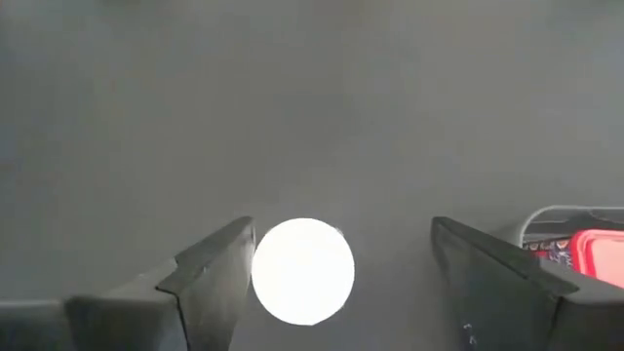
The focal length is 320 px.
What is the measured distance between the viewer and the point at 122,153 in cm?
26.4

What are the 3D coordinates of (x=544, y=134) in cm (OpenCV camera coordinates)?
(20.0, -3.7, 27.1)

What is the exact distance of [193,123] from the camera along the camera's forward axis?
0.892 ft

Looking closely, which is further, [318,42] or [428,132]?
[318,42]

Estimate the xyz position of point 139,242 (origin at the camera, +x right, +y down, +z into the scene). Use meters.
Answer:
(-0.135, 0.051, 0.245)

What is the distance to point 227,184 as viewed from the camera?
25.8cm

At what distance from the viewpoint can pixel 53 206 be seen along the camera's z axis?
253 millimetres

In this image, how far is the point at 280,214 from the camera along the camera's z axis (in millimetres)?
251

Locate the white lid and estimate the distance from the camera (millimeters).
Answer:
[303, 270], 134 millimeters

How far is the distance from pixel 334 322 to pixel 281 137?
0.151 m

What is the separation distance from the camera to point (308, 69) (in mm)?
286

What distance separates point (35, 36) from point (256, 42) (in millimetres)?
208

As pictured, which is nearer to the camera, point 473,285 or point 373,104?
point 473,285

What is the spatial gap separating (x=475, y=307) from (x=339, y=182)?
18.1cm

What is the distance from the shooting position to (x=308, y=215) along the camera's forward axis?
0.251 meters

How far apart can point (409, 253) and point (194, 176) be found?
0.599 ft

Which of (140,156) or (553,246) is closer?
(553,246)

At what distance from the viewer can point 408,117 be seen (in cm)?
27.4
